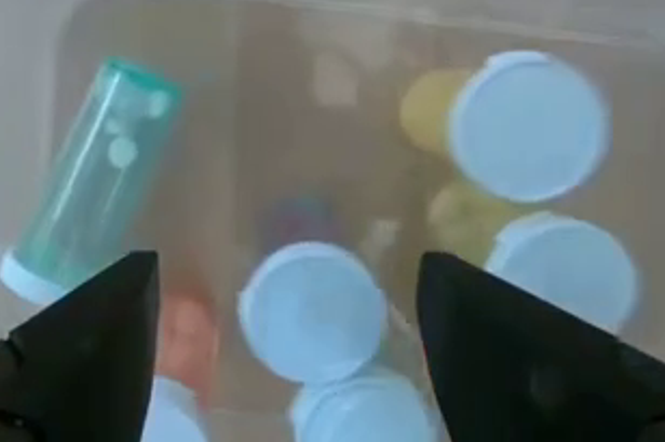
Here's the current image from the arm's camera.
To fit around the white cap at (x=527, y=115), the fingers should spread 2.8cm.
